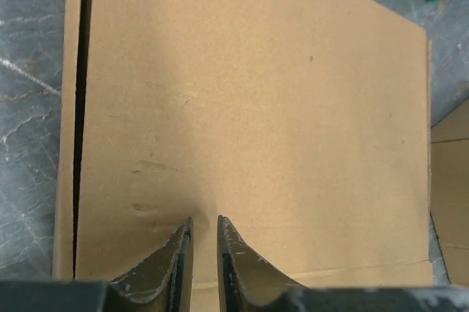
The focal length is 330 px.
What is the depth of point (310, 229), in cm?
19.0
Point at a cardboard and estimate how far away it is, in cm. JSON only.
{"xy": [449, 204], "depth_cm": 34.6}
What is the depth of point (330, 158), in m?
0.200
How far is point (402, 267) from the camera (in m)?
0.232
